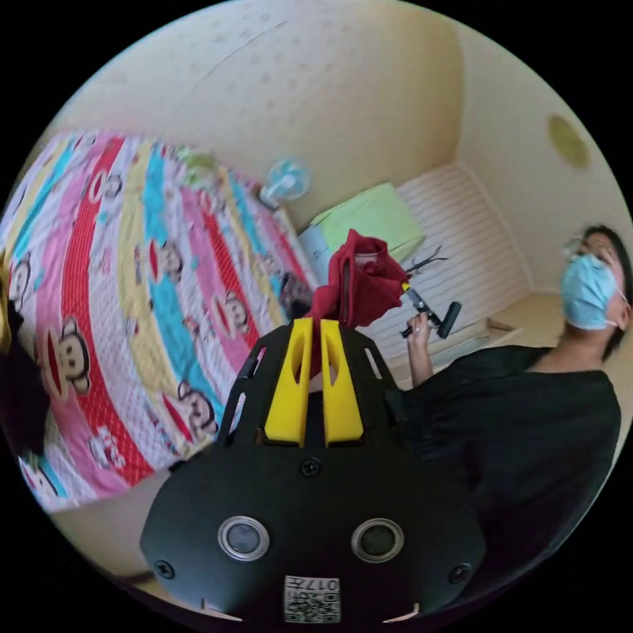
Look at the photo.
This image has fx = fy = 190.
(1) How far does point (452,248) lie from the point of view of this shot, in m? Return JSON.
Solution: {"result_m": 1.665}
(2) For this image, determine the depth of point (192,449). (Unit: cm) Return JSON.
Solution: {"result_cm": 37.5}
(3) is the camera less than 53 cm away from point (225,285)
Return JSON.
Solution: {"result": false}
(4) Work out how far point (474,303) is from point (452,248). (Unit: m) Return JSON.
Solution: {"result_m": 0.672}
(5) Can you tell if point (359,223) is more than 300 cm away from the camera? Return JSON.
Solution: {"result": false}
